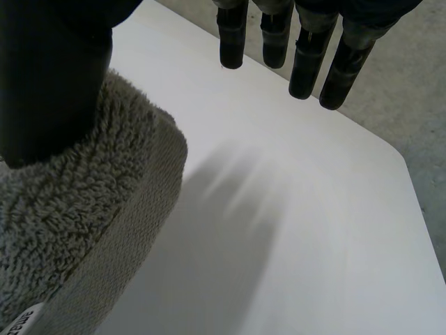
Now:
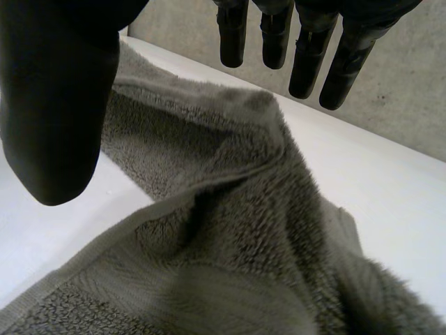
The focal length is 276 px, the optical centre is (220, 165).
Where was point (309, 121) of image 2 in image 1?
[172, 32]
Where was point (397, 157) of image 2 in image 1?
[245, 73]
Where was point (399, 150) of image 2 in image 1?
[256, 69]
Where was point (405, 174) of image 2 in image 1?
[235, 85]
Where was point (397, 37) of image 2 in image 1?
out of view
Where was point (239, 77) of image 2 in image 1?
out of view
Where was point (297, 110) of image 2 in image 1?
[169, 21]
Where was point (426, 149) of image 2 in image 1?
[284, 72]
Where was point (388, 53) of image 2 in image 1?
out of view
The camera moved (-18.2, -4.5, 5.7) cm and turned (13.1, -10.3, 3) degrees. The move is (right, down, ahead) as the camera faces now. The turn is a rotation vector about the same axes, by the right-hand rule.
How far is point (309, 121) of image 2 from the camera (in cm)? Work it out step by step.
Same point in image 1: (172, 32)
Lens distortion: small
Corrected for the turn = (172, 32) rotated by (-13.1, 10.3, -3) degrees = (219, 106)
Disparity in x = 219 - 309 = -90 px
Pixels from centre = 219 - 220 = -1 px
Depth = (focal length · move right - pixels from centre · move ahead) / disparity = (276 · (-18.2) - (-1) · 5.7) / (-90) = (-5023.2 - (-5.7)) / (-90) = -5017.5 / (-90) = 55.8 cm
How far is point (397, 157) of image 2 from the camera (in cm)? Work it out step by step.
Same point in image 1: (245, 73)
Lens distortion: small
Corrected for the turn = (245, 73) rotated by (-13.1, 10.3, -3) degrees = (291, 135)
Disparity in x = 291 - 397 = -106 px
Pixels from centre = 291 - 220 = 71 px
Depth = (focal length · move right - pixels from centre · move ahead) / disparity = (276 · (-18.2) - 71 · 5.7) / (-106) = (-5023.2 - 404.7) / (-106) = -5427.9 / (-106) = 51.2 cm
